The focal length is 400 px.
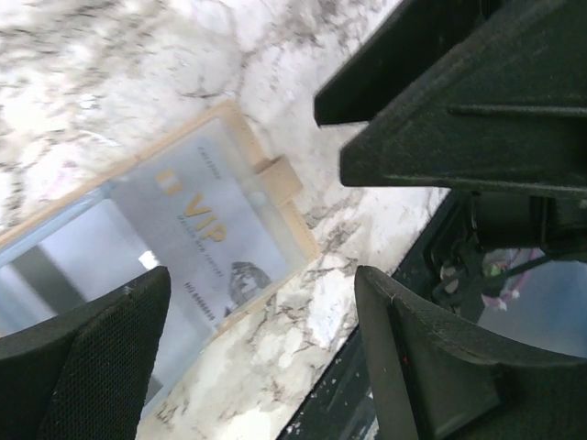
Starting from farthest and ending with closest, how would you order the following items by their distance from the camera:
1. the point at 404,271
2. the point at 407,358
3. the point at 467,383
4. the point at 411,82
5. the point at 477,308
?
the point at 477,308, the point at 404,271, the point at 411,82, the point at 407,358, the point at 467,383

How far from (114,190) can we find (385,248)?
218 mm

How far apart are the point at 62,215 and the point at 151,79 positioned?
0.087 m

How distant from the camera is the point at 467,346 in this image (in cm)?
7.5

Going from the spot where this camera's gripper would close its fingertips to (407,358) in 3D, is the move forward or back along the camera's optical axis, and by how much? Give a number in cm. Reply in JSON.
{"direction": "back", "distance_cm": 5.7}

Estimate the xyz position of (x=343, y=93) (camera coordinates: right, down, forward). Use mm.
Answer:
(21, -53, 167)

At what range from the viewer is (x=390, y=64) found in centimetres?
16.3

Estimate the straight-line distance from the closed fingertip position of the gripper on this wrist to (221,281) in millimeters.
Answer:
67

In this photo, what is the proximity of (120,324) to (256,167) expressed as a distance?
14.6 cm

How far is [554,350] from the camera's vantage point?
0.551 m

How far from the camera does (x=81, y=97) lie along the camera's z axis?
182 mm

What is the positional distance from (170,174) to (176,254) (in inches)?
1.61

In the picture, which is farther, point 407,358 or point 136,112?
point 136,112

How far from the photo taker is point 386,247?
1.069 feet

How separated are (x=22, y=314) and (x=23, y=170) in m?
0.061

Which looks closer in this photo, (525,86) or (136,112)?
(525,86)

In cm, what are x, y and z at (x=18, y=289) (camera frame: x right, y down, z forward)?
(-10.7, 2.7, 14.9)

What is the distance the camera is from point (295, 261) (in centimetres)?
22.5

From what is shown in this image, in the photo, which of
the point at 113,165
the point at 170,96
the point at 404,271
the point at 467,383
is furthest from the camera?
the point at 404,271

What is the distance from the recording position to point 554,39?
0.338 feet

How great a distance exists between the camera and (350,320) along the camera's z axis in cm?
29.2

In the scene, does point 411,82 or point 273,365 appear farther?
point 273,365

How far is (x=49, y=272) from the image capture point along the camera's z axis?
0.156 meters

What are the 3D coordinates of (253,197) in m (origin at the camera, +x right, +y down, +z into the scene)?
(-0.023, -0.013, 0.228)

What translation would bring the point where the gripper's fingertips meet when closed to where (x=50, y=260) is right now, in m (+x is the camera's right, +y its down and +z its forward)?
(-0.087, -0.004, 0.008)

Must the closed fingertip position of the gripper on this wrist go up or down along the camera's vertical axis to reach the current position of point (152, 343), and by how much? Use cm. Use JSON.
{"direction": "down", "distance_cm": 1.9}

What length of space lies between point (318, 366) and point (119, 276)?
0.498 feet
